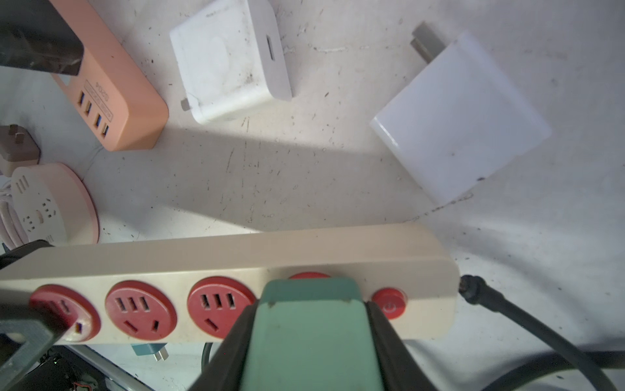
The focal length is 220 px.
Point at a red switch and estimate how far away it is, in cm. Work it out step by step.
Position in the image: (389, 297)
Edges: (380, 289), (402, 313)
Span in the image = √((402 − 380)² + (313 − 289)²) = 33 px
Real span ≈ 1.4 cm
Distance from the camera = focal length × real span ÷ span in the image = 220 × 1.4 ÷ 33 = 9.3 cm
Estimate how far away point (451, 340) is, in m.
0.142
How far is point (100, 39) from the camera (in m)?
0.171
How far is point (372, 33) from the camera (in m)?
0.119
